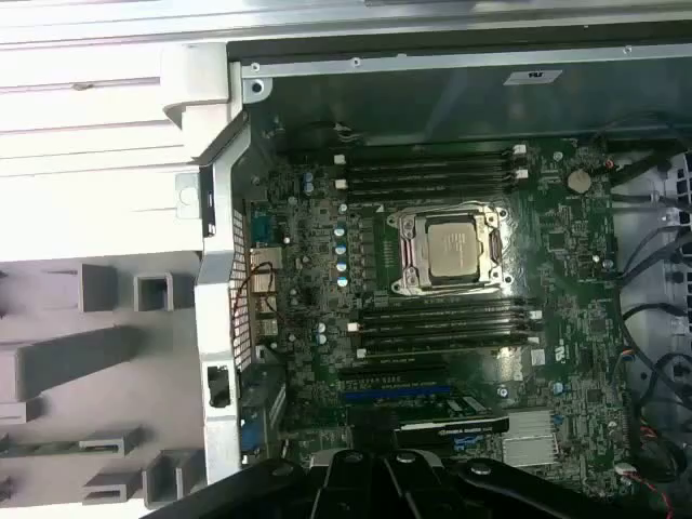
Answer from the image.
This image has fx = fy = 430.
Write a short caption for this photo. Open computer case showing a green motherboard
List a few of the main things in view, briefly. Motherboard, processor, memory slots, heatsink, cables, metal case, grey tray
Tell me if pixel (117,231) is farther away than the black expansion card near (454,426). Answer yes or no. Yes
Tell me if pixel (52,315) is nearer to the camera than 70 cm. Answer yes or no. Yes
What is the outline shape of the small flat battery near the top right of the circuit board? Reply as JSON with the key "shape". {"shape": "round"}
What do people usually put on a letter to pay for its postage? A stamp
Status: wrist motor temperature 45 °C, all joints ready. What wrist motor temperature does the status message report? The wrist motor temperature is reported as 45 °C.
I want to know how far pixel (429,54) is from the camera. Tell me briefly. Close to 21.4 cm.
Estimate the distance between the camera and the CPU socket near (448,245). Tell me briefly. Maybe 35.3 cm.
